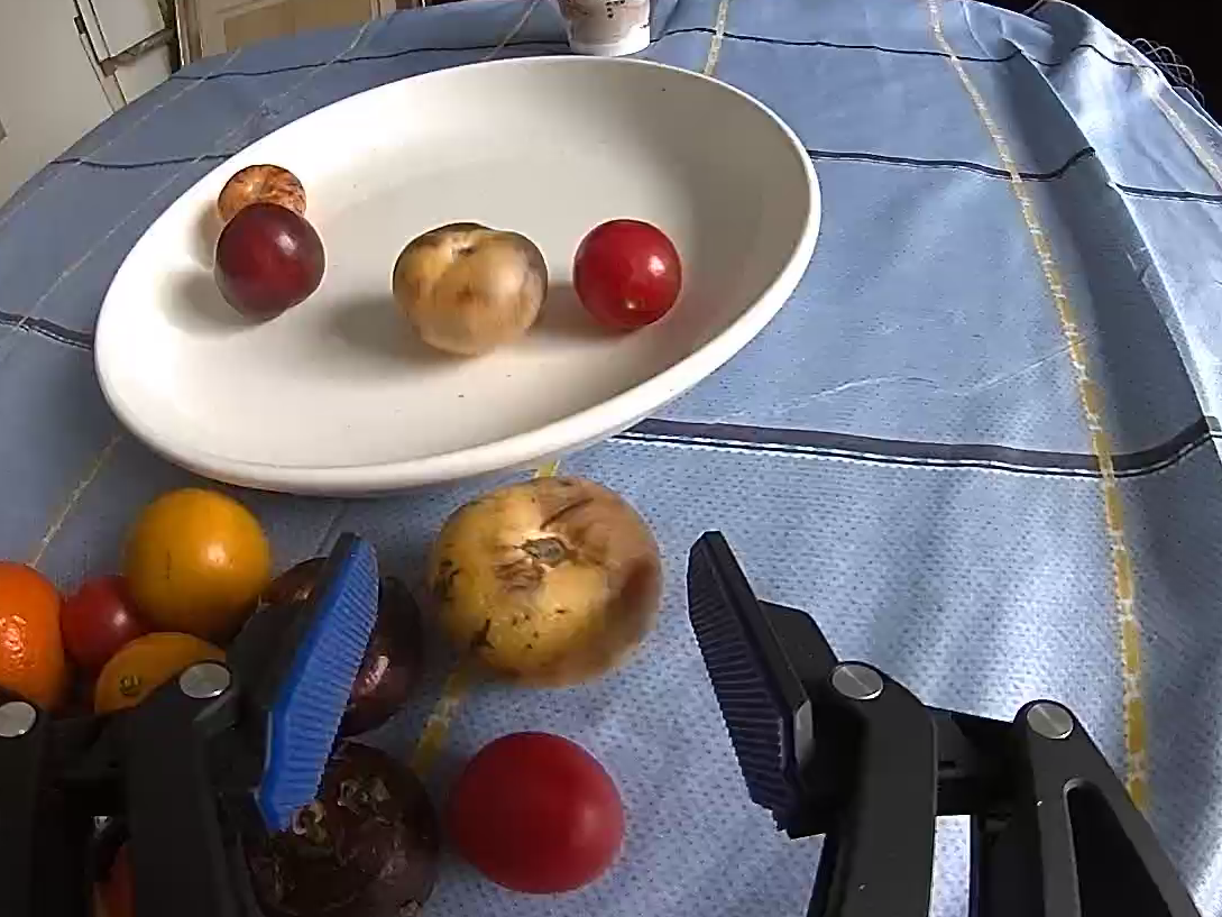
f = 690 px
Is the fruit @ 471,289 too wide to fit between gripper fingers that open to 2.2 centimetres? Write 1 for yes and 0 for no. 1
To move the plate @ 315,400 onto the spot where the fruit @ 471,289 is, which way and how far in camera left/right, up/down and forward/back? right by 5.0 centimetres, up by 3.1 centimetres and back by 2.0 centimetres
